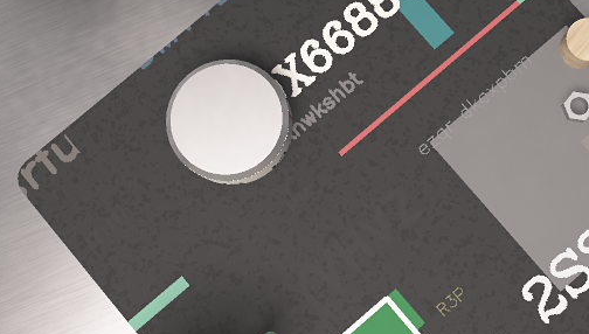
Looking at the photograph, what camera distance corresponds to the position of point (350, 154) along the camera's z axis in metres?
0.675

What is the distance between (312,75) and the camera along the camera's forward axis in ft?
2.245

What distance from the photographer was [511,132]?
0.665 meters

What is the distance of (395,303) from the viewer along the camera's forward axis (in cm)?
66.0

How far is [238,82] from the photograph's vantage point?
0.653m

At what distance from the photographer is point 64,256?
2.256 ft

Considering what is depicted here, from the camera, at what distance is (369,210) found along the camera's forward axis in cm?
66.9
